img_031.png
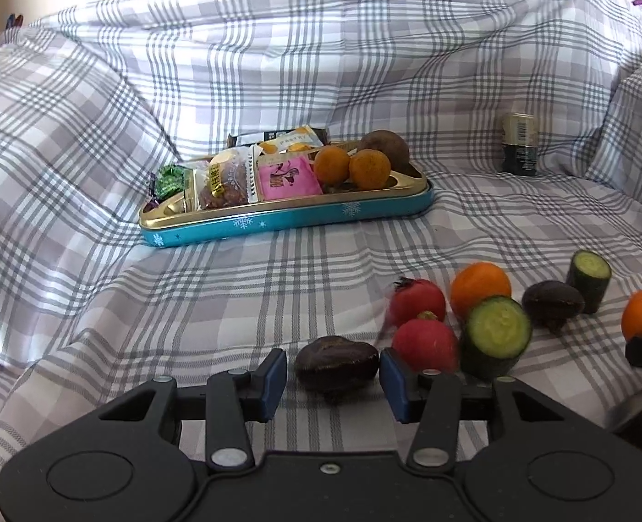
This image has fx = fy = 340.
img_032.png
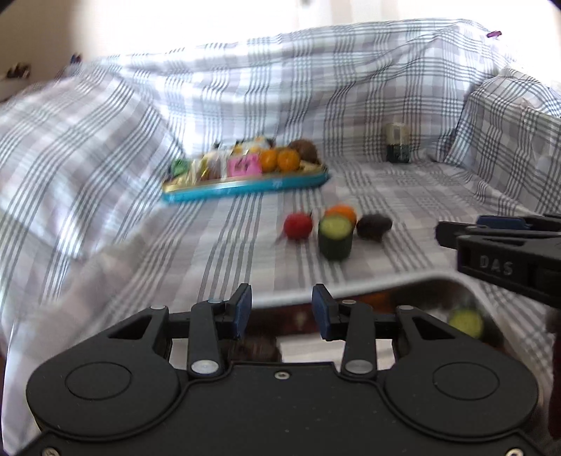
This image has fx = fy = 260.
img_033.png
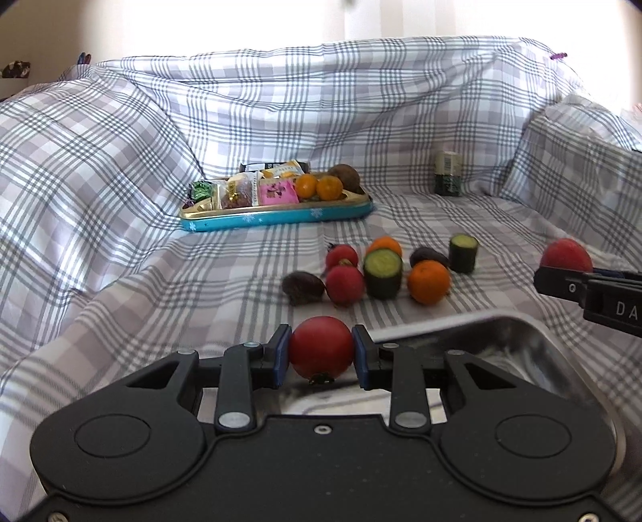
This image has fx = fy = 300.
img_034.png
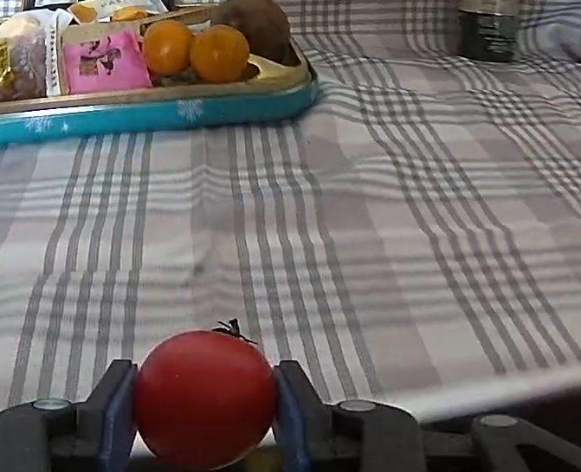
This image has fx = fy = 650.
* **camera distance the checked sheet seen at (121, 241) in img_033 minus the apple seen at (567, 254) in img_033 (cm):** 20.0
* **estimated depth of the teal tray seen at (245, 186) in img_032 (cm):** 42.9
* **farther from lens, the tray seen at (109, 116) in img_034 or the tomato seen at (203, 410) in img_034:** tray
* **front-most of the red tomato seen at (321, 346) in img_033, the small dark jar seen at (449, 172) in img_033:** red tomato
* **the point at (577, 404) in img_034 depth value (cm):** 23.7
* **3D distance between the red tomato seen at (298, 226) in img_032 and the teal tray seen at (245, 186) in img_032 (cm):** 16.3
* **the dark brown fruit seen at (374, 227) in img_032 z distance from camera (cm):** 28.8
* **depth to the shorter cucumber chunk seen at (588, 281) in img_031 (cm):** 18.4
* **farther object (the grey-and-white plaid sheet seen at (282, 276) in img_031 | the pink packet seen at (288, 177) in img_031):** pink packet
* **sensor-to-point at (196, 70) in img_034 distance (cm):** 40.8
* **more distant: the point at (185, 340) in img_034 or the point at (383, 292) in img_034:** point at (383, 292) in img_034
